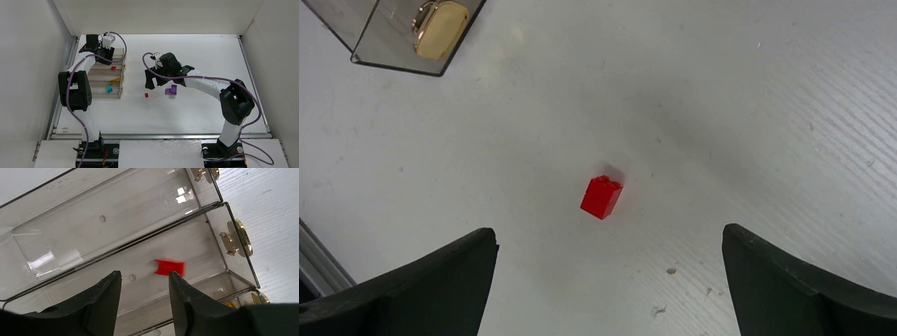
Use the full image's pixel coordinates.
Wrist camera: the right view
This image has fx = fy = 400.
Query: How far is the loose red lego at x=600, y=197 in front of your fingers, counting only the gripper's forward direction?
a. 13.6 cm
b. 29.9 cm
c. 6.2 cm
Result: c
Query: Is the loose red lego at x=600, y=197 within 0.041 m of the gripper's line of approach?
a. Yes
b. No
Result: b
